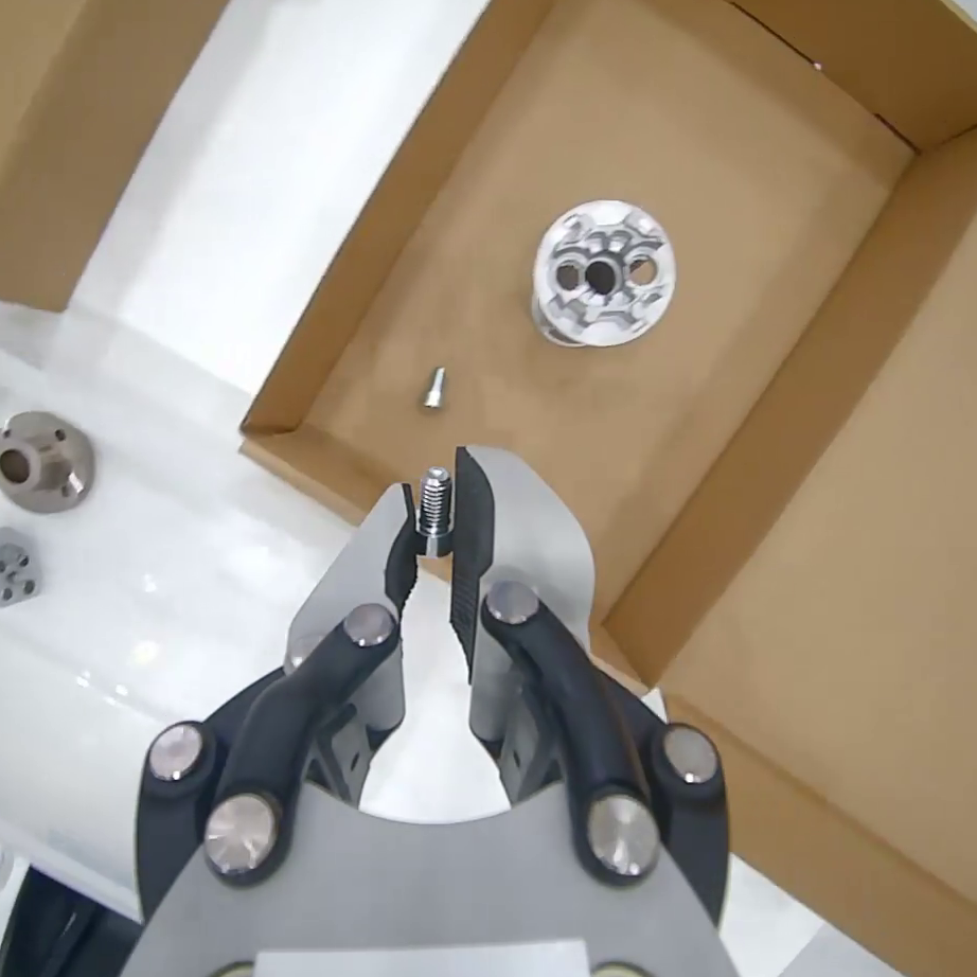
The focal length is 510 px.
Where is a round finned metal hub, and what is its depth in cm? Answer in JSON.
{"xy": [605, 274], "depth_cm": 21.3}
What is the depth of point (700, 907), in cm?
5.1
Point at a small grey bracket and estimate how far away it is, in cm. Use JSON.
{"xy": [7, 565], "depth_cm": 27.5}
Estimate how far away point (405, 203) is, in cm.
23.1
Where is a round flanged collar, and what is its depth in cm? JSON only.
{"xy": [38, 460], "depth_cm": 26.1}
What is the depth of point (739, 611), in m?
0.216
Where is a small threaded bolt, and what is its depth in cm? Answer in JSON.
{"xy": [432, 513], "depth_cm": 12.0}
